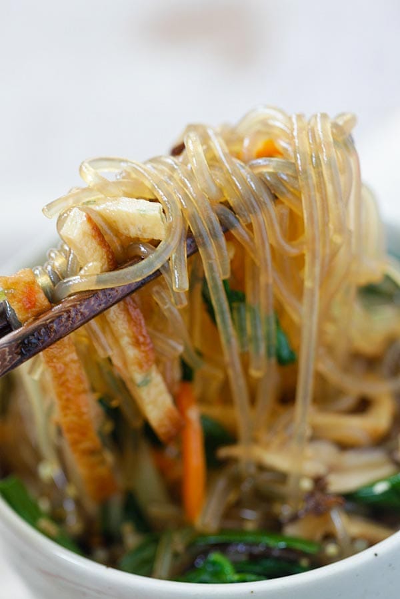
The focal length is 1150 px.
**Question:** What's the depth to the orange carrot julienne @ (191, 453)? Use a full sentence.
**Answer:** The z-distance from the camera to the orange carrot julienne @ (191, 453) is 11.9 in.

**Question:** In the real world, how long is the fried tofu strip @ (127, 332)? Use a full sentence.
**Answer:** The longest side of the fried tofu strip @ (127, 332) is approximately 2.3 in.

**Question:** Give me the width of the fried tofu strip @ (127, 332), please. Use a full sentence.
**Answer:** Side to side, the width of the fried tofu strip @ (127, 332) is about 0.4 in.

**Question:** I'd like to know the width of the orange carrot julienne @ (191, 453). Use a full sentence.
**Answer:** Side to side, the width of the orange carrot julienne @ (191, 453) is about 0.2 in.

